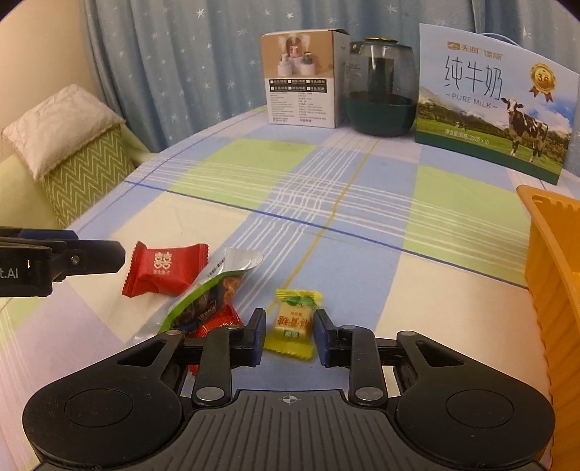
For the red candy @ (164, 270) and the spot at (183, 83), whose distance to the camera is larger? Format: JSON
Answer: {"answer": "spot at (183, 83)"}
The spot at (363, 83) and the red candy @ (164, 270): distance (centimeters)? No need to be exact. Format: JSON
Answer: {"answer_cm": 39}
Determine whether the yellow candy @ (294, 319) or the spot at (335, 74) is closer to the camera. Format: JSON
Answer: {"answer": "yellow candy @ (294, 319)"}
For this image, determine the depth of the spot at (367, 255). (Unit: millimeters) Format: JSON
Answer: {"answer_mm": 214}
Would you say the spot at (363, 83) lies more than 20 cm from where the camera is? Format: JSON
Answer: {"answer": true}
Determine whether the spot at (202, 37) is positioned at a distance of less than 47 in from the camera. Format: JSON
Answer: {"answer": true}
